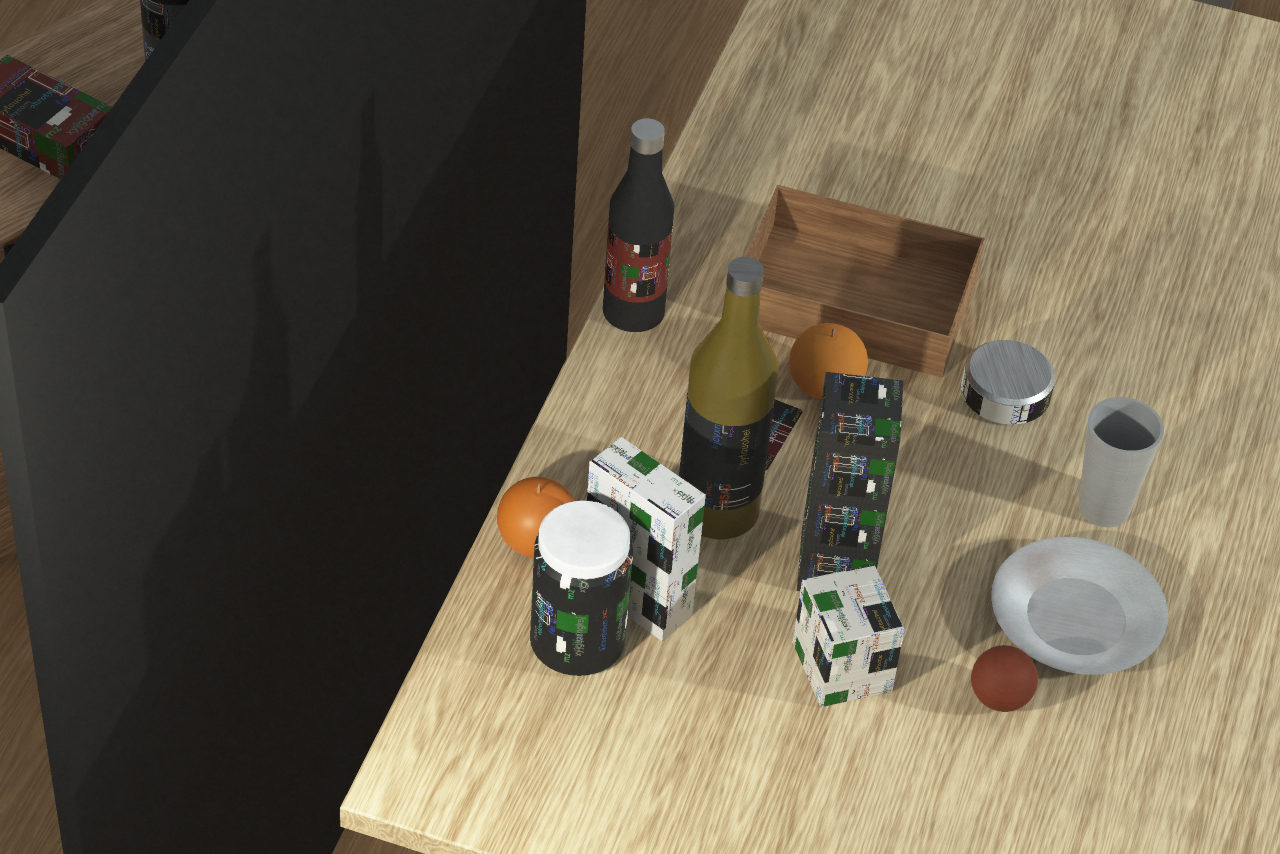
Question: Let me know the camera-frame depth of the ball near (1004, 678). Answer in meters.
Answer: From the viewpoint of this photo, the ball near (1004, 678) is 2.46 meters away.

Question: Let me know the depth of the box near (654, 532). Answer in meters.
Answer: From the viewpoint of this photo, the box near (654, 532) is 2.44 meters away.

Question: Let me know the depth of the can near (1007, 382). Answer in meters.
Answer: From the viewpoint of this photo, the can near (1007, 382) is 2.72 meters away.

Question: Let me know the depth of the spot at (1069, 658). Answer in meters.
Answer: From the viewpoint of this photo, the spot at (1069, 658) is 2.53 meters away.

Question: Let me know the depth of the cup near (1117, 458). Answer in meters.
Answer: From the viewpoint of this photo, the cup near (1117, 458) is 2.57 meters away.

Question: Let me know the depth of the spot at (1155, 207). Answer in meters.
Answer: From the viewpoint of this photo, the spot at (1155, 207) is 2.95 meters away.

